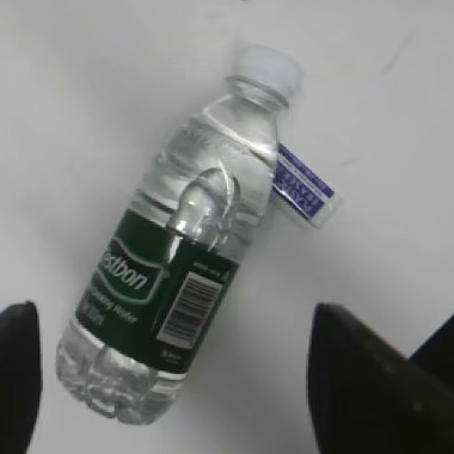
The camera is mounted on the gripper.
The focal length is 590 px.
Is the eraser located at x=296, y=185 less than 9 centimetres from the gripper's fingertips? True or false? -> false
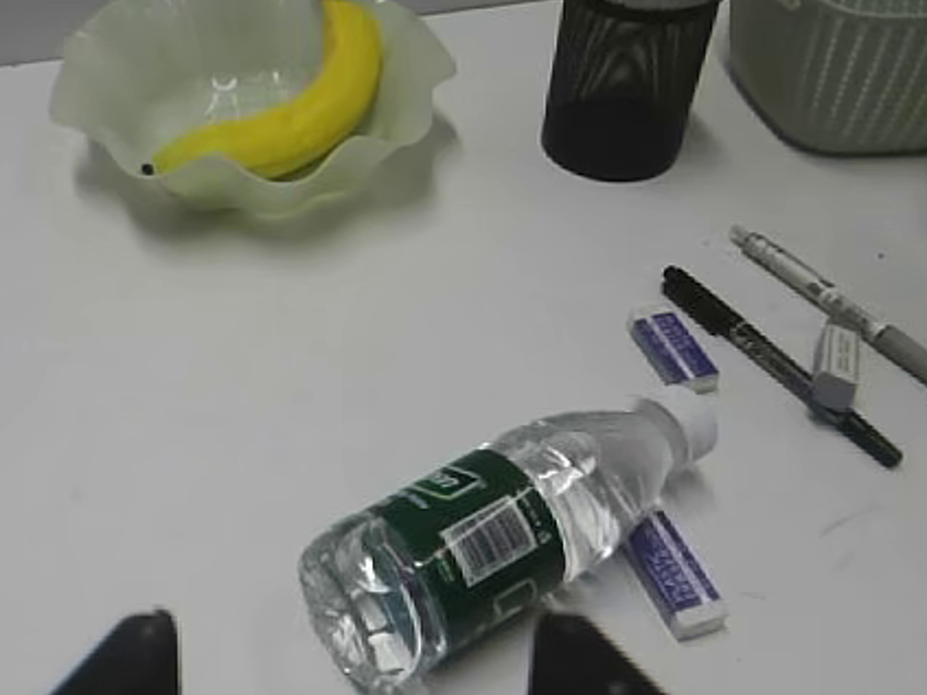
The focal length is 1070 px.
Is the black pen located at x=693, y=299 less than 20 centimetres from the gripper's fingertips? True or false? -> false
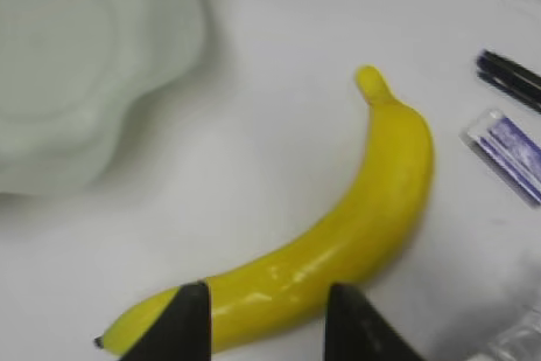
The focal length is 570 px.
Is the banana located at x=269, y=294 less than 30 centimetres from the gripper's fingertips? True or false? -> true
